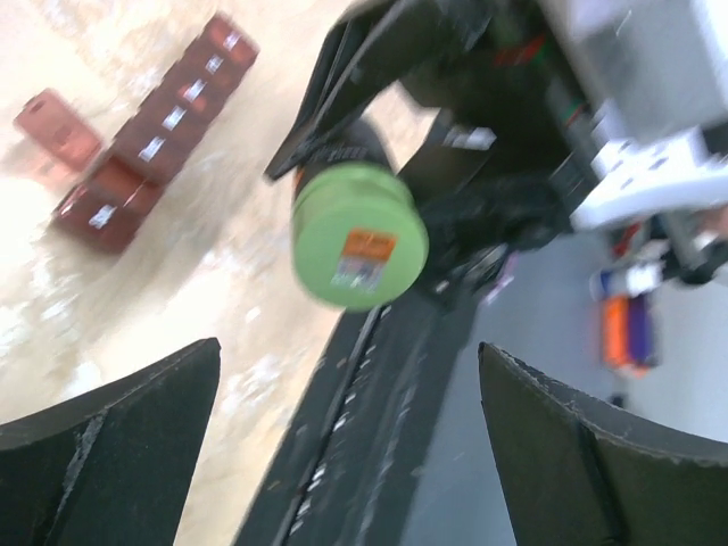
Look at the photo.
**Question:** which is deeper the strip seen at column 159, row 131 or the surface at column 623, row 379
**Answer:** the surface at column 623, row 379

**Question:** If you measured from the camera, would the surface at column 466, row 400 or the surface at column 59, row 420 be closer?
**Answer:** the surface at column 59, row 420

**Question:** dist the strip seen at column 159, row 131 to the surface at column 159, row 387? (Unit: millimeters)
**Answer:** 230 mm

**Question:** How much distance separates the camera from the surface at column 145, row 320? (Unit: millimeters)
**Answer:** 281 mm

**Question:** ok so the surface at column 159, row 387 and the surface at column 1, row 299, which one is further away from the camera in this shot
**Answer:** the surface at column 1, row 299

**Question:** Please tell me the depth of the surface at column 25, row 176 as seen from the camera. (Unit: millimeters)
**Answer:** 249 mm

